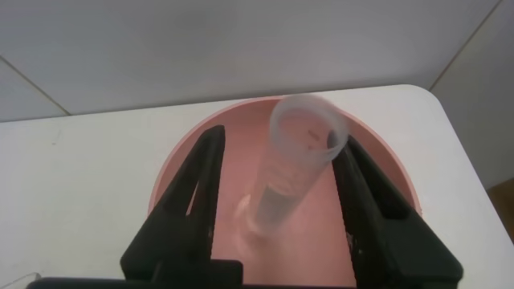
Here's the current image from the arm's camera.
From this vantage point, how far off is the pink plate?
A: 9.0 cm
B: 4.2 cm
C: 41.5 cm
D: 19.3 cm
D: 19.3 cm

